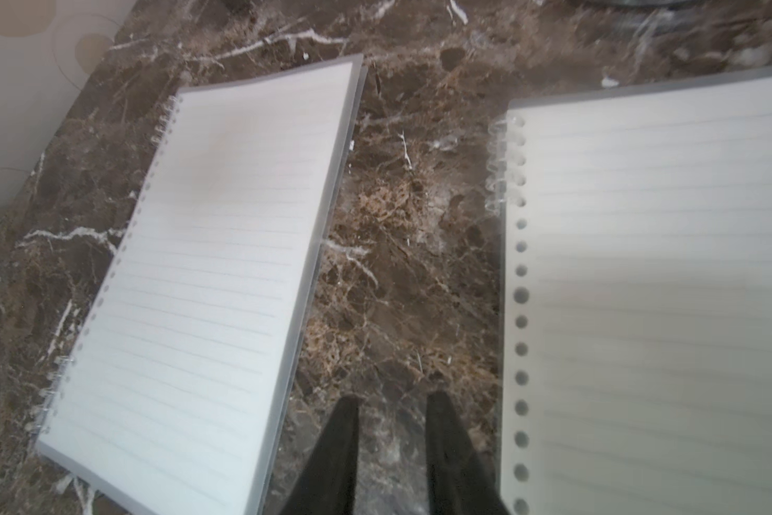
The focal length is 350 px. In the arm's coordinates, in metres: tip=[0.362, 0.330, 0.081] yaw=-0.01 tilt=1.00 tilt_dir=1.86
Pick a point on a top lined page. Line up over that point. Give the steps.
Top lined page: at (160, 408)
Where the gripper would land: (450, 410)
Gap right in the image ≈ -0.171 m
Gap up in the image ≈ -0.001 m
Image right, in the arm's axes = (cos(yaw), sin(yaw)) = (cos(-0.01), sin(-0.01)) = (1.000, -0.010)
Image up, in the arm's axes = (-sin(yaw), cos(yaw)) = (0.010, 1.000)
Move = gap right * image right + gap up * image up = -0.171 * (1.000, -0.010) + (-0.001) * (0.010, 1.000) = (-0.171, 0.001) m
New position = tip + move = (0.362, 0.330) + (-0.171, 0.001) = (0.191, 0.331) m
Distance to move = sqrt((-0.171)^2 + 0.001^2) = 0.171 m
Lined up already (within 0.02 m)? 0.171 >= 0.02, so no
